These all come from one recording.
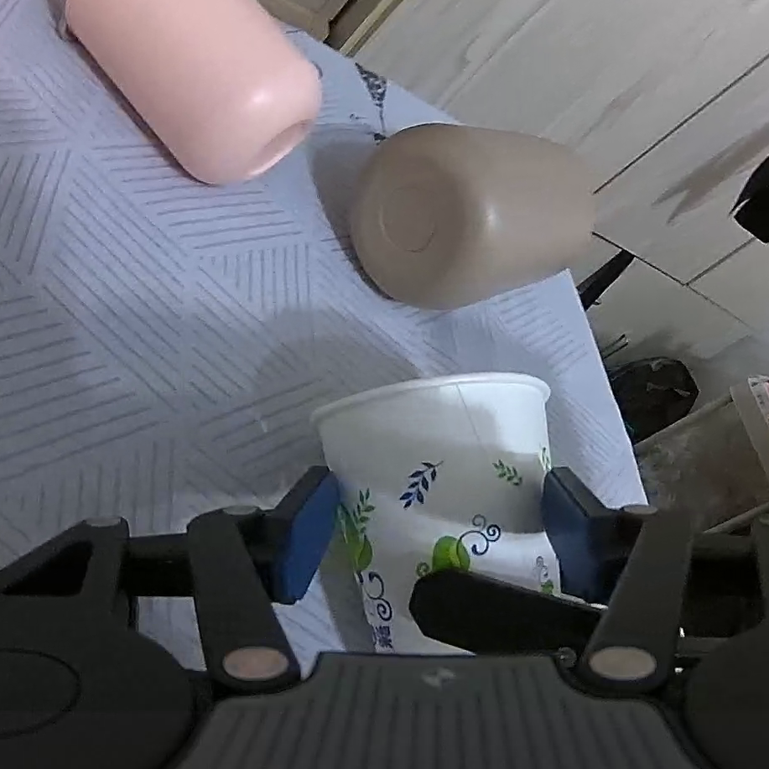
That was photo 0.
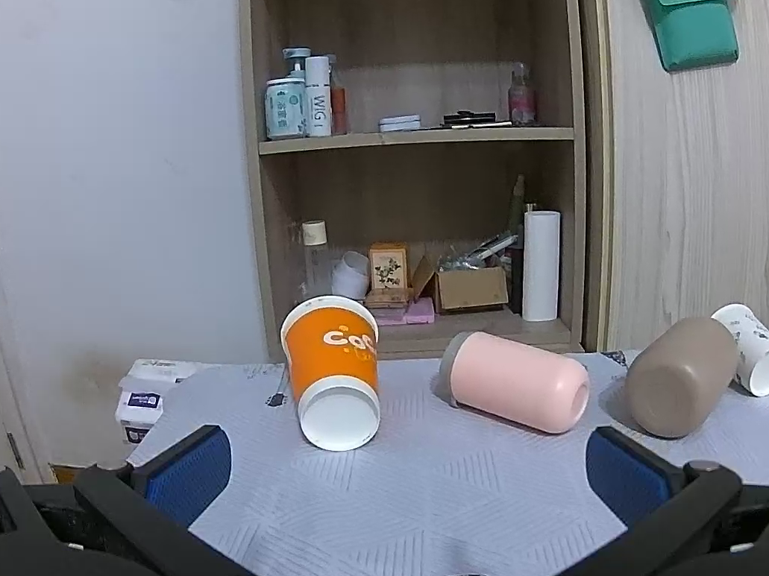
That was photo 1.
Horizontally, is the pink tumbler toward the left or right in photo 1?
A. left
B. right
B
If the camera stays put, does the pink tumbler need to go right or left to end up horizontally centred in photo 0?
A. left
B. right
B
